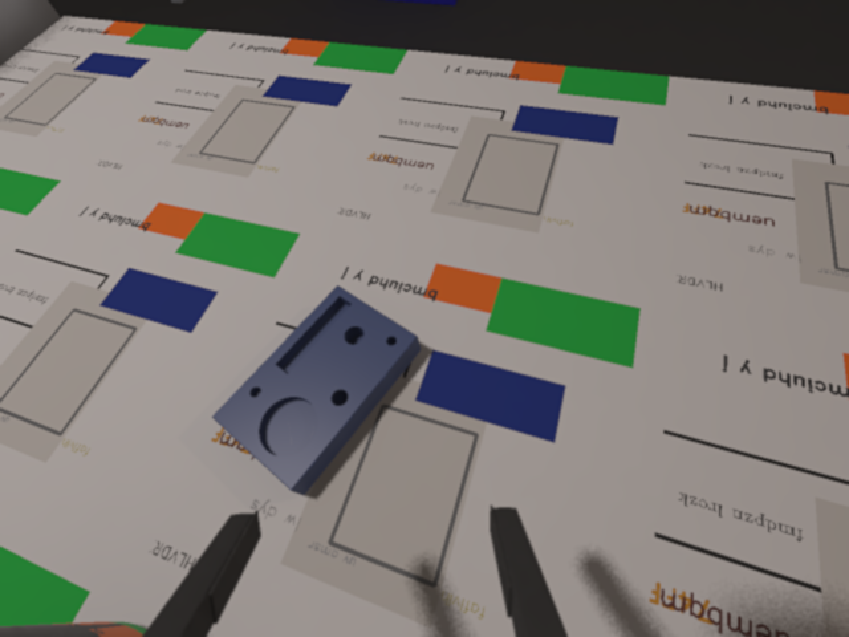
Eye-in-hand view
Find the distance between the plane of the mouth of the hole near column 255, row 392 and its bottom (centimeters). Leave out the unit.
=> 0.5
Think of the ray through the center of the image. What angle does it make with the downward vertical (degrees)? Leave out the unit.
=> 29
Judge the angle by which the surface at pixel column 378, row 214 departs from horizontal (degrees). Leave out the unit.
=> 0
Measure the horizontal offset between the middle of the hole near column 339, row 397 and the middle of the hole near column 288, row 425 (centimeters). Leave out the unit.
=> 2.8
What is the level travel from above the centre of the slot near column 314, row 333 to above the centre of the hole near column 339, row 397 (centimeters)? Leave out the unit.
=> 4.1
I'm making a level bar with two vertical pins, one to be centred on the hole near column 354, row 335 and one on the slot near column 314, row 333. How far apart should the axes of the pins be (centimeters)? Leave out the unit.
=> 2.2
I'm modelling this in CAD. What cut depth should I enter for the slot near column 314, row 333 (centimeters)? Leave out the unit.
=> 0.7
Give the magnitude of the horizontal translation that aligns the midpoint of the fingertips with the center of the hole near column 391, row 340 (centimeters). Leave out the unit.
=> 9.3
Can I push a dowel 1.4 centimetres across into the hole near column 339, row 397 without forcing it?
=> no
